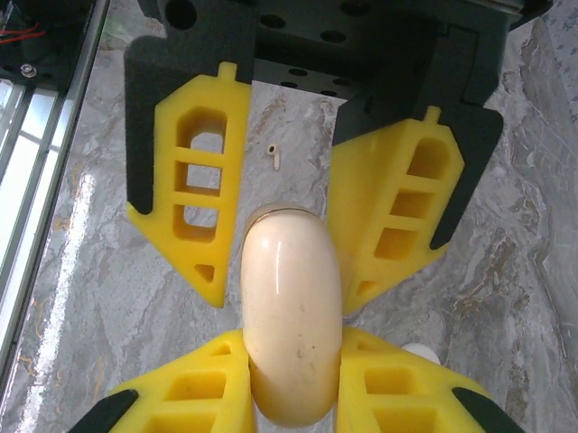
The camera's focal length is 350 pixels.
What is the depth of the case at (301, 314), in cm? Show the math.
Physical size ≈ 2.3 cm
Endpoints: (242, 317), (342, 313)
Size in pixels = √((342 − 242)² + (317 − 313)²) = 100 px
Depth = focal length × physical size / size in pixels = 350 × 2.3 / 100 = 8.0 cm
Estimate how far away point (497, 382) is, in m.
0.388
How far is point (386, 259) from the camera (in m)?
0.095
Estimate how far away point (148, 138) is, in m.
0.079
